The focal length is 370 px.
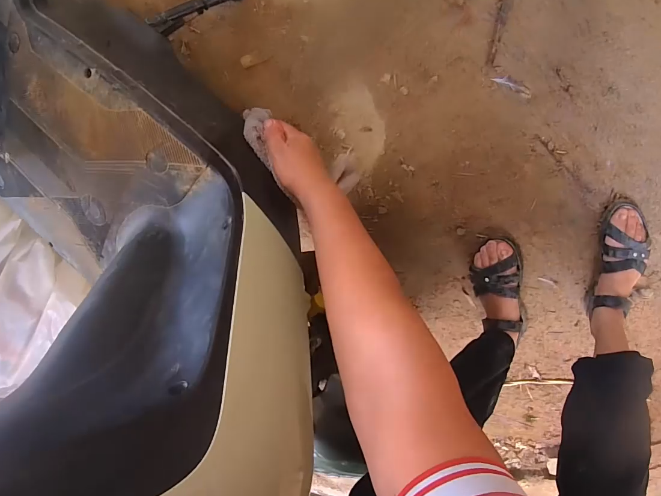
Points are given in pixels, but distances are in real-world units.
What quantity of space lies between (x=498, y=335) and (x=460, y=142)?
31.6 centimetres

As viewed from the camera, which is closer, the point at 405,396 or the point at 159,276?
the point at 405,396

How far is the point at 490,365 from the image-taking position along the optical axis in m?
0.508

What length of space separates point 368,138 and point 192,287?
14.97 inches

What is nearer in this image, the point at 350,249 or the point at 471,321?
the point at 350,249

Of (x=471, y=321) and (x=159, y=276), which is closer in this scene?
(x=159, y=276)

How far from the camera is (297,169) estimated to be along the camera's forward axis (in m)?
0.400

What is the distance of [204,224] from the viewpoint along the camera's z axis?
0.385 meters

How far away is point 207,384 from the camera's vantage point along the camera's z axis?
0.231 m

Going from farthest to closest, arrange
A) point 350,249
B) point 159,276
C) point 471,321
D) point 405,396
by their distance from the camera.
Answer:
point 471,321 > point 159,276 > point 350,249 > point 405,396

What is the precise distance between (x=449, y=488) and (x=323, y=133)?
1.807 feet

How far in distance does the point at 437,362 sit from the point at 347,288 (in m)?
0.098

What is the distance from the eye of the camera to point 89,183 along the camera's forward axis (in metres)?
0.423

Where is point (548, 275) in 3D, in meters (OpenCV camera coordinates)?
(0.388, 0.039, 0.571)

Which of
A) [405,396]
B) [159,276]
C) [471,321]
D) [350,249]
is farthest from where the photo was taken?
[471,321]

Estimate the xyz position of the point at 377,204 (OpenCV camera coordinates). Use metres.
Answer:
(0.083, -0.077, 0.647)

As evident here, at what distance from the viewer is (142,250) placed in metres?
0.378

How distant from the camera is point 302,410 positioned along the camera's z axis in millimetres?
327

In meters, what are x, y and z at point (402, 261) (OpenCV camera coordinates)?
(0.141, 0.026, 0.713)

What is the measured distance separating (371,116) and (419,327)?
393mm

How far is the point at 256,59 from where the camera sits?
554mm

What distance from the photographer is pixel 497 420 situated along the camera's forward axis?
89.9 centimetres

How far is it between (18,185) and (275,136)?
0.471 metres
